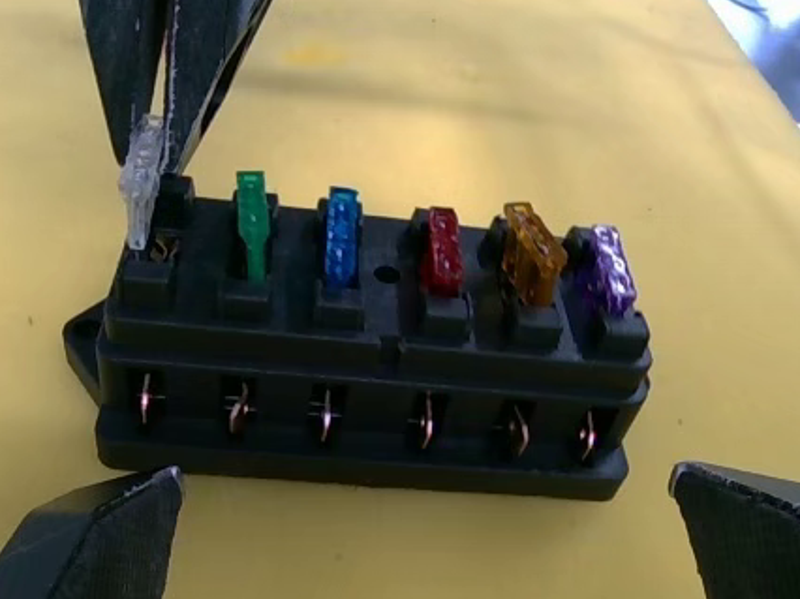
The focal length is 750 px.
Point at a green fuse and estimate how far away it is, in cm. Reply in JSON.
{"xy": [250, 183], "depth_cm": 12.2}
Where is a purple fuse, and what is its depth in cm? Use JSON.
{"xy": [613, 291], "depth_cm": 12.6}
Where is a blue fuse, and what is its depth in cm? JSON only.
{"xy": [342, 201], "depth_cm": 12.7}
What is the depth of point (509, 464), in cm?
13.3
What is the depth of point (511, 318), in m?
0.126
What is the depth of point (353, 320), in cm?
12.1
